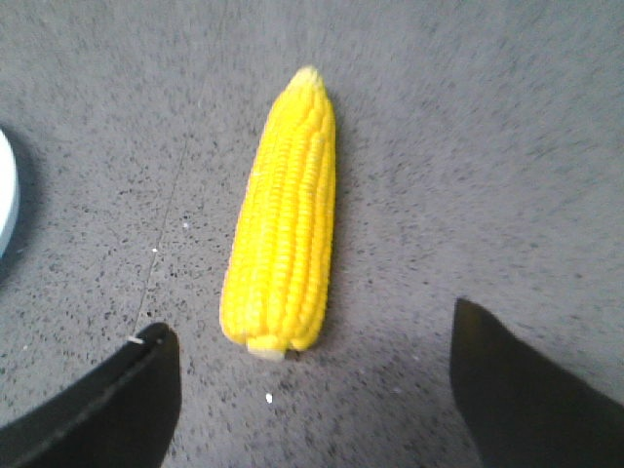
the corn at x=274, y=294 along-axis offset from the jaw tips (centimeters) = 9.4
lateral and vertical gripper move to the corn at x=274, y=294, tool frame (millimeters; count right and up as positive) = (-19, -36)
